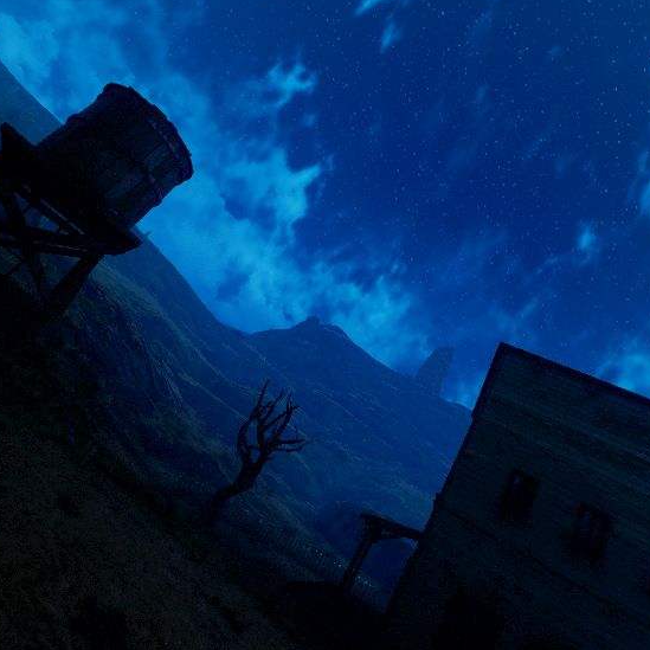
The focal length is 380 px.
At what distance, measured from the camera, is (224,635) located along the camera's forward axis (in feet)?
19.0

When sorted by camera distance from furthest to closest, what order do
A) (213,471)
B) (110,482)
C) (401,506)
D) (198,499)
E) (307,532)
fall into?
(401,506)
(307,532)
(213,471)
(198,499)
(110,482)

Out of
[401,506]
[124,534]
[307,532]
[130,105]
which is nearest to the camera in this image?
[124,534]

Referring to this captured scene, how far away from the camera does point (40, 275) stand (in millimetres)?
8161

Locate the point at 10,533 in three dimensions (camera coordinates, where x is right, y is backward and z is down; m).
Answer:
(-3.09, -3.87, 2.06)

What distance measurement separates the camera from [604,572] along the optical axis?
983cm

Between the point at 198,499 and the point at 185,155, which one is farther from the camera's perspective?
the point at 198,499

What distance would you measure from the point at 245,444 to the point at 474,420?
9.06 metres

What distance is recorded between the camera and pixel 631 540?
10054mm

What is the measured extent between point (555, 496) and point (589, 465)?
1.46 metres

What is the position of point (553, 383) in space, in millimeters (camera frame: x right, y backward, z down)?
(7924, -12685, 2025)

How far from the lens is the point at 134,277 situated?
75.6 m

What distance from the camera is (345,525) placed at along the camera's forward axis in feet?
128

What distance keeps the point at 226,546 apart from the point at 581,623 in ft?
38.8

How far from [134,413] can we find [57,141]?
728 inches

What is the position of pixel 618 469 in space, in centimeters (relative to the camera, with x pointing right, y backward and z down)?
(892, -1098, 440)

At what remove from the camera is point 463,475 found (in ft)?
38.8

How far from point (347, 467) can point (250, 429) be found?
27075 mm

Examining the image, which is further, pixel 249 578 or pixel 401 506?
pixel 401 506

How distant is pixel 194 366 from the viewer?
6283 cm

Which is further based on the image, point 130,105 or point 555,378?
point 555,378

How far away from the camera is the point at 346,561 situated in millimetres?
31696

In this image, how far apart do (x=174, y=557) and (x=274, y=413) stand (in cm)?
5734
